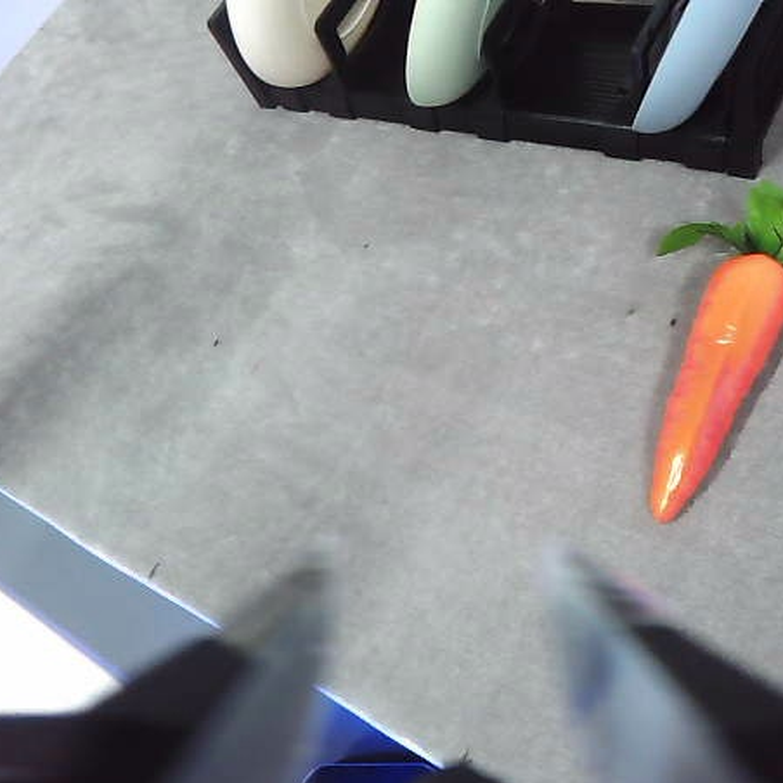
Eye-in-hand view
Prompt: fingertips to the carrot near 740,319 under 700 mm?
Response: yes

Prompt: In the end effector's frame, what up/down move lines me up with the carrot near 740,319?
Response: down: 22 mm

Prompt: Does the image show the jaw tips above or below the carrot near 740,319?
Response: below

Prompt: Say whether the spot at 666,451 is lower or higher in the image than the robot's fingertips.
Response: higher

